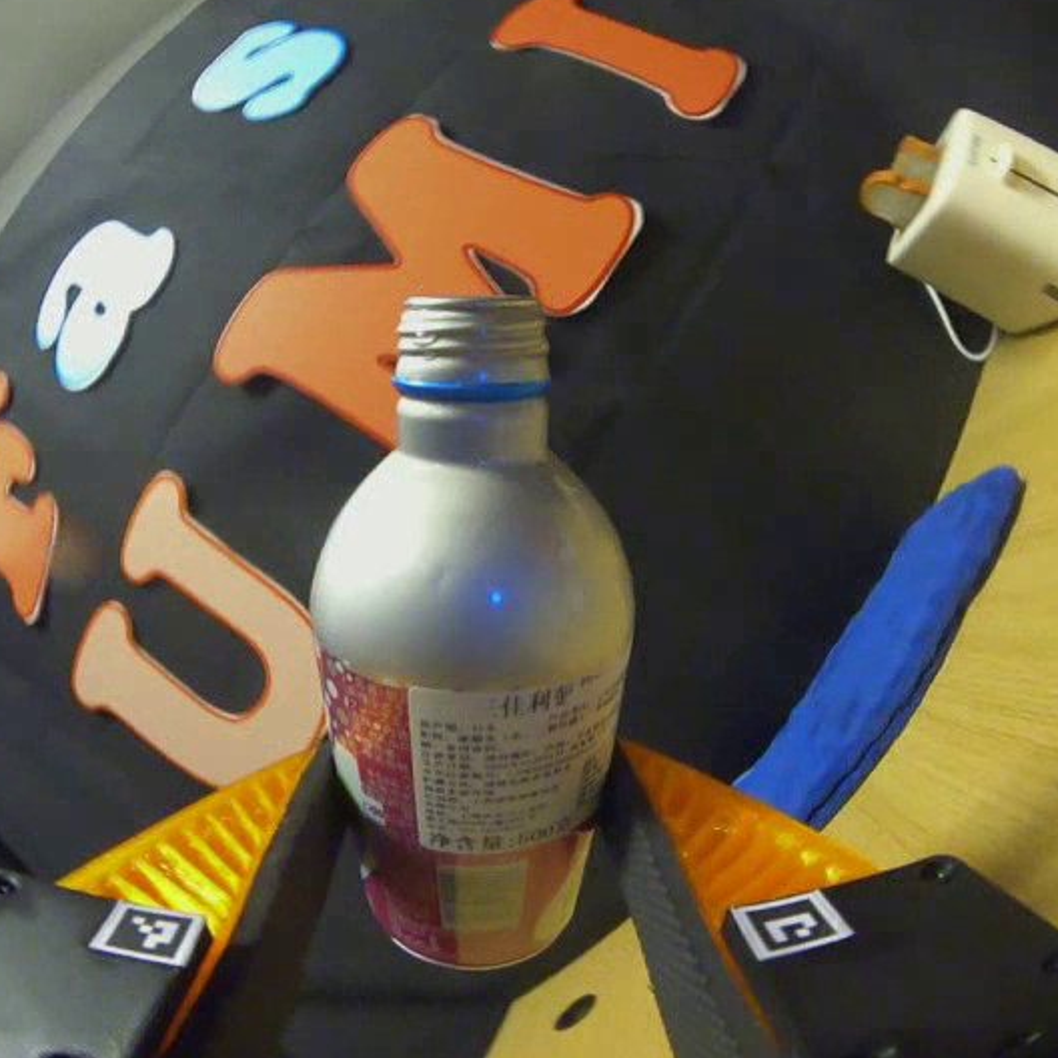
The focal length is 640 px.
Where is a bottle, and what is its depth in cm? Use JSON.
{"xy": [467, 580], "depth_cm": 9.3}
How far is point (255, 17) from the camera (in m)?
0.703
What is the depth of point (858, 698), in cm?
30.0
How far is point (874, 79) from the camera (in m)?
0.426
